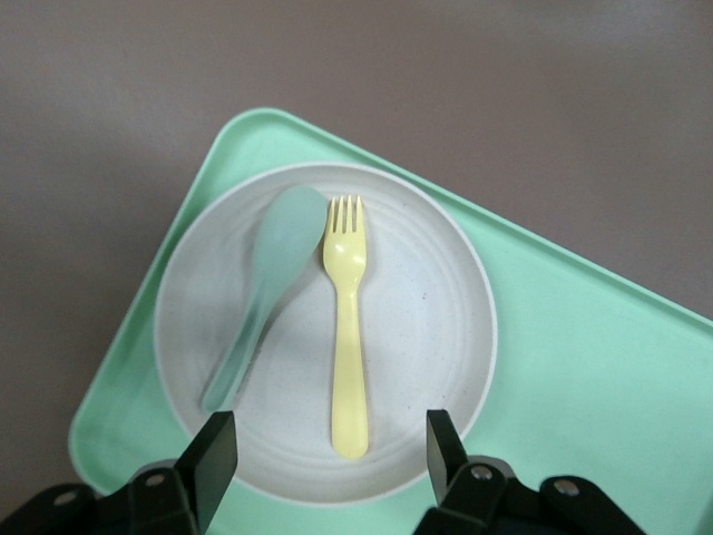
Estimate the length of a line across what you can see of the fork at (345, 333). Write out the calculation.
Real span ≈ 15.7 cm
Opposite edges: (344, 196), (347, 458)
Span in the image = √((347 - 344)² + (458 - 196)²) = 262 px
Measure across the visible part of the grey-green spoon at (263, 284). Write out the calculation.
Real span ≈ 14.4 cm
Opposite edges: (202, 406), (312, 188)
Span in the image = √((312 - 202)² + (406 - 188)²) = 244 px
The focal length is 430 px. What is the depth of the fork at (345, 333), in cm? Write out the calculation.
Distance from the camera = focal length · real span / span in the image = 430 · 15.7 / 262 = 25.8 cm
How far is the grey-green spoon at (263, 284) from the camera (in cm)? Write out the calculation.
Distance from the camera = focal length · real span / span in the image = 430 · 14.4 / 244 = 25.4 cm
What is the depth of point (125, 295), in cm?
27.5
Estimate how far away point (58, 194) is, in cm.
28.2
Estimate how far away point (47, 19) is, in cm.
28.9
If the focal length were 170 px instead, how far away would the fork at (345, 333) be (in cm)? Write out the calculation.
Distance from the camera = focal length · real span / span in the image = 170 · 15.7 / 262 = 10.2 cm
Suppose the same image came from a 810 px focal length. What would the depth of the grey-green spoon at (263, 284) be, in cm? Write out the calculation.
Distance from the camera = focal length · real span / span in the image = 810 · 14.4 / 244 = 47.8 cm
